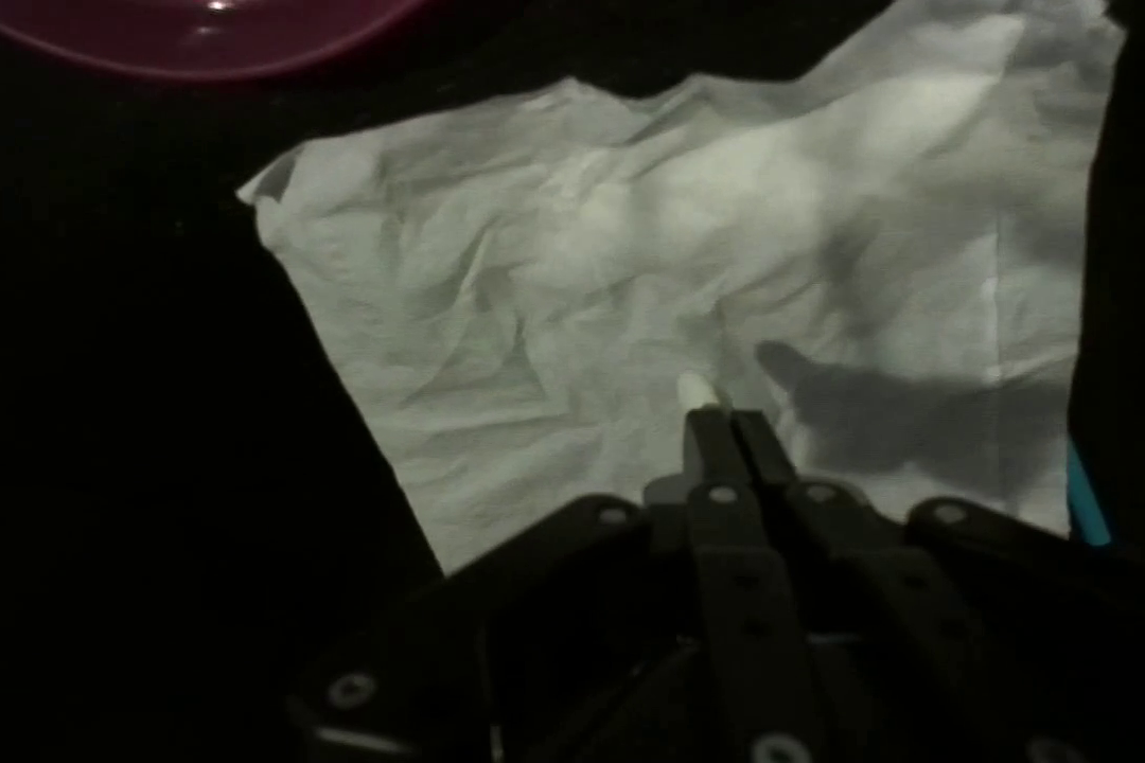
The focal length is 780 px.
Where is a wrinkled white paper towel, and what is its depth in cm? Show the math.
Position in the image: (558, 245)
Opposite edges: (309, 309), (1080, 258)
Size in pixels = √((1080 − 309)² + (309 − 258)²) = 773 px
Real size ≈ 20.2 cm
Depth = focal length × real size / size in pixels = 780 × 20.2 / 773 = 20.4 cm
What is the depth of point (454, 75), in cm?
18.5
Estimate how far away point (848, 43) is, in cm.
16.3
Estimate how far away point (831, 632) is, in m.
0.107
